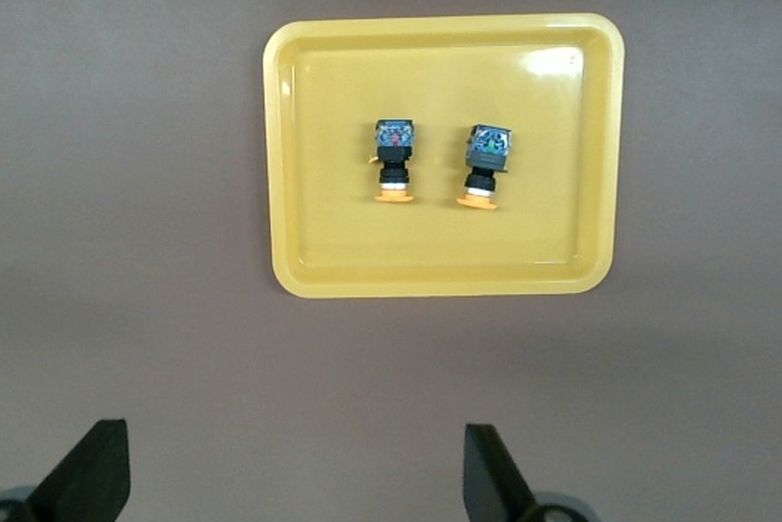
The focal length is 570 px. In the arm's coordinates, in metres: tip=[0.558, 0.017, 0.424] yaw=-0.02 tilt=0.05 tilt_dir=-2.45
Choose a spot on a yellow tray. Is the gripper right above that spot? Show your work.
Yellow tray: at (291, 167)
Going straight down, the gripper lands at: (341, 224)
Offset right in the picture ≈ -0.049 m
Offset up in the picture ≈ 0.058 m
Picture right, in the arm's axes = (cos(yaw), sin(yaw)) = (cos(-0.02), sin(-0.02)) = (1.000, -0.020)
Picture up, in the arm's axes = (-sin(yaw), cos(yaw)) = (0.020, 1.000)
Move = offset right × picture right + offset up × picture up = -0.049 × (1.000, -0.020) + 0.058 × (0.020, 1.000) = (-0.048, 0.059) m
Target = tip + move = (0.558, 0.017) + (-0.048, 0.059) = (0.510, 0.076) m
Length of the move = √((-0.048)² + 0.059²) = 0.076 m
Lined up (within 0.02 m)? 0.076 ≥ 0.02, so no
